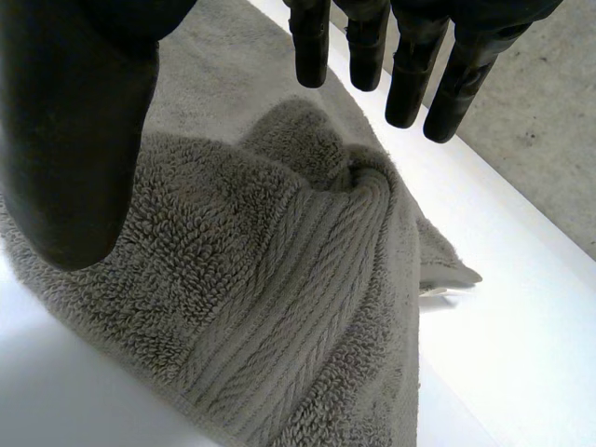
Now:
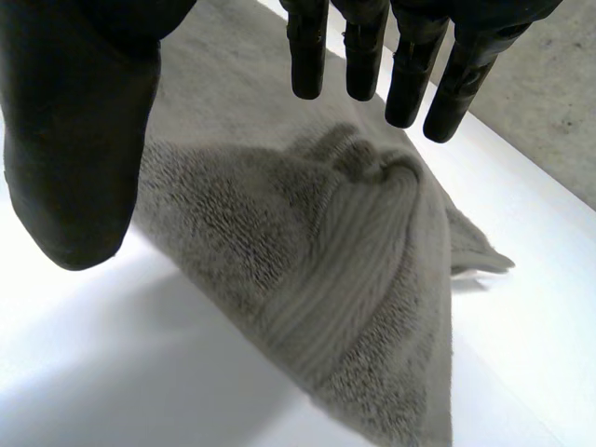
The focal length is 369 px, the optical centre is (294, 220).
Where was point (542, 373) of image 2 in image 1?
[509, 400]
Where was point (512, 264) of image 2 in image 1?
[479, 279]
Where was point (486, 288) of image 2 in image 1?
[453, 304]
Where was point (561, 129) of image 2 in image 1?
[524, 141]
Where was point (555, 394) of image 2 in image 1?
[522, 423]
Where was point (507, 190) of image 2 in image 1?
[473, 199]
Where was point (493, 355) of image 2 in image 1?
[460, 381]
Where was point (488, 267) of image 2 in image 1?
[455, 282]
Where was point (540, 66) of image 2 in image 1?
[508, 77]
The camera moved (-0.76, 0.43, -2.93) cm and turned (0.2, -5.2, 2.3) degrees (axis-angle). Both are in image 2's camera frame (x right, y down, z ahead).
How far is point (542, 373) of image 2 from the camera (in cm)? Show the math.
In image 1: (509, 400)
Lens distortion: small
Without the rotation = (509, 400) rotated by (-0.2, 5.2, -2.3) degrees = (565, 403)
Parallax in y = 403 - 373 = 30 px
Pixels from centre = 403 - 220 = 183 px
Depth = (focal length * move down - pixels from centre * move ahead) / parallax = (369 * 0.43 - 183 * (-2.93)) / 30 = (158.67 - (-536.19)) / 30 = 694.86 / 30 = 23.2 cm
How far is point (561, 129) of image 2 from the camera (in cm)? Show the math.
In image 1: (524, 141)
Lens distortion: small
Without the rotation = (524, 141) rotated by (-0.2, 5.2, -2.3) degrees = (570, 127)
Parallax in x = 570 - 561 = 9 px, too small to triangulate
Depth by eye: about 60.2 cm
